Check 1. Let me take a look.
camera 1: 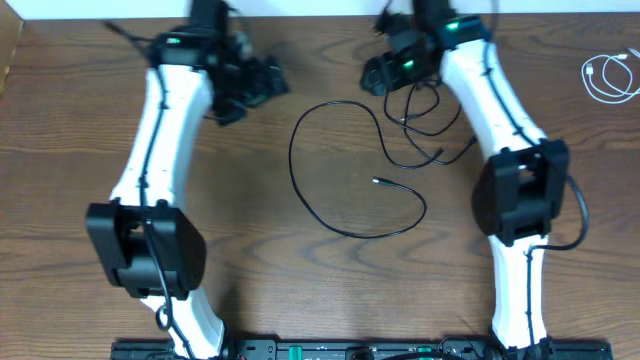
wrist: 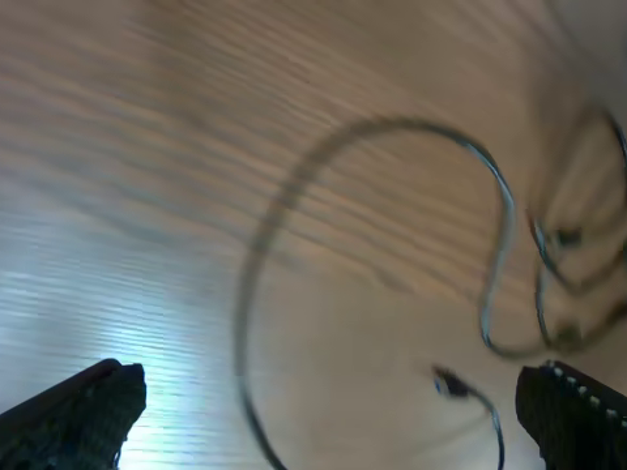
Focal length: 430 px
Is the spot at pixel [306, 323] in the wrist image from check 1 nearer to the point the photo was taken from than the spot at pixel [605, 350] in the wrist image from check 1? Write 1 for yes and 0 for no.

1

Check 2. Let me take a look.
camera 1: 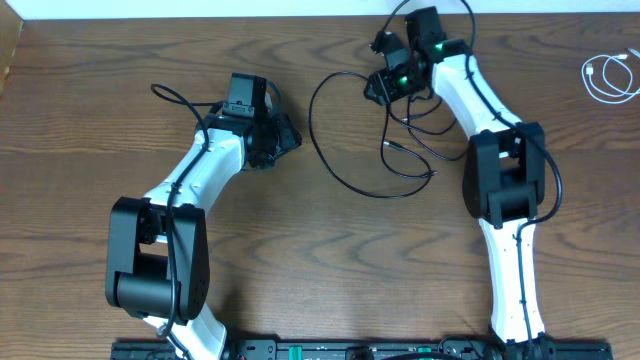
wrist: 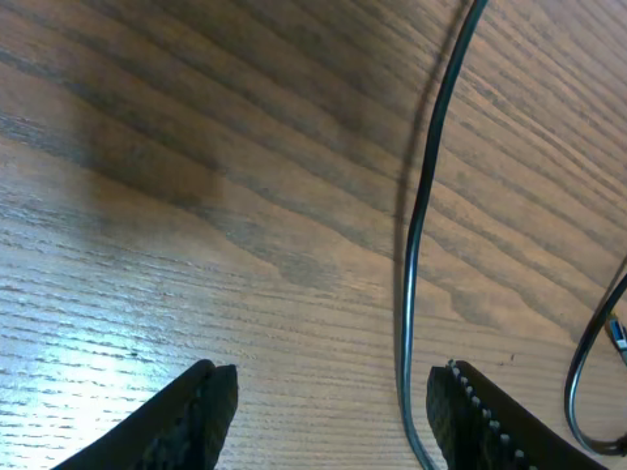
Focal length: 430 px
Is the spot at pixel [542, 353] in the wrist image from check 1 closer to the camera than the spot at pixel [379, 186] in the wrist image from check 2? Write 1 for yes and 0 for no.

0

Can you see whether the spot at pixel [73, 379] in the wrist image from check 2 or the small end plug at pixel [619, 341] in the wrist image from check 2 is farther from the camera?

the small end plug at pixel [619, 341] in the wrist image from check 2

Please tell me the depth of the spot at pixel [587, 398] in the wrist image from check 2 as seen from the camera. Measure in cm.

24cm

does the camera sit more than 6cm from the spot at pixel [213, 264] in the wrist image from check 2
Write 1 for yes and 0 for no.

1

